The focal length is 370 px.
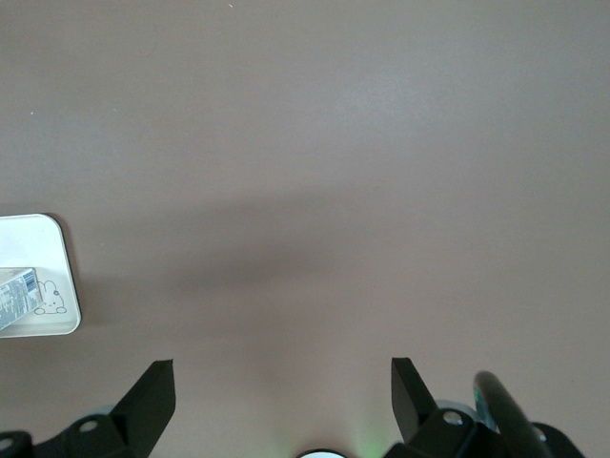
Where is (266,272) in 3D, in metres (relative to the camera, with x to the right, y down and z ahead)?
(-0.069, 0.070, 0.620)

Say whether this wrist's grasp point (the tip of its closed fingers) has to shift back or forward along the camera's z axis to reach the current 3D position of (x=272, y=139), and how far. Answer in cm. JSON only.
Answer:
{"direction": "forward", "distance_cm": 40.7}

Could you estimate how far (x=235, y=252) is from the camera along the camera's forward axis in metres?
0.615

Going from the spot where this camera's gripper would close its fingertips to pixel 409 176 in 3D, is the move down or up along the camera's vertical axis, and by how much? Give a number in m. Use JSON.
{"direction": "up", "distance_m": 0.143}

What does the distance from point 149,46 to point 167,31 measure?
0.115 feet

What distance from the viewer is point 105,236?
0.620 meters

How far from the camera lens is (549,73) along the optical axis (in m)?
0.529

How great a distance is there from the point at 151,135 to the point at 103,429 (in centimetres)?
55.3

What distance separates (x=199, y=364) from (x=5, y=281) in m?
0.337

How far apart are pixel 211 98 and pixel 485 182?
442 millimetres

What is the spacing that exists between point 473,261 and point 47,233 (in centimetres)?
71.1

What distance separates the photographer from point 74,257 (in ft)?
2.072

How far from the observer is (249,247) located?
2.007 ft

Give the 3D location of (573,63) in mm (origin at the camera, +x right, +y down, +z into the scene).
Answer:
(382, -240, 524)

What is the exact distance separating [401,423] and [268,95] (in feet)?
1.684

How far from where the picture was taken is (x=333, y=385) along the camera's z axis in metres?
0.662

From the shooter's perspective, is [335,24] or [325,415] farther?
[325,415]

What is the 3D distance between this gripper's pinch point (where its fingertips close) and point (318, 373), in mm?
533

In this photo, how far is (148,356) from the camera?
0.668m

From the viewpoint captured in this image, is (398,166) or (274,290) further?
(274,290)

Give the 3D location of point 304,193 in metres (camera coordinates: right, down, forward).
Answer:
(-0.005, -0.059, 0.587)

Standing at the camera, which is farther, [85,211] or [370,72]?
[85,211]

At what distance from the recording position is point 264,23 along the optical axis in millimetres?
534

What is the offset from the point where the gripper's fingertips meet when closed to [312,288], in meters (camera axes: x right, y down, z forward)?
(0.019, 0.038, 0.459)

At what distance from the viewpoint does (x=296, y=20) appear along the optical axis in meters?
0.531

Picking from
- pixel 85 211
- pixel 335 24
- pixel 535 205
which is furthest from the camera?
pixel 85 211

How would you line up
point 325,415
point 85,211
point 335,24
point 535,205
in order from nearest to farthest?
point 335,24 < point 535,205 < point 85,211 < point 325,415
